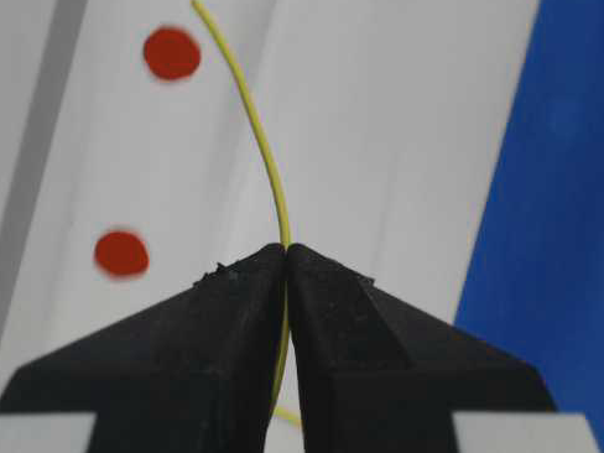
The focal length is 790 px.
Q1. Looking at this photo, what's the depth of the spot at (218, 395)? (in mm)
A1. ~74 mm.

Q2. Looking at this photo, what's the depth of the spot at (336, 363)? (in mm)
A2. ~85 mm.

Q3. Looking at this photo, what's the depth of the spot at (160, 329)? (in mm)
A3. ~92 mm.

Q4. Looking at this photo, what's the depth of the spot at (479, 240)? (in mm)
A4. ~277 mm.

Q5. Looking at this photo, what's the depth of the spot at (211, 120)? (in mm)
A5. ~237 mm.

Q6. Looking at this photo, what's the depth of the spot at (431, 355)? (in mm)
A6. ~84 mm.

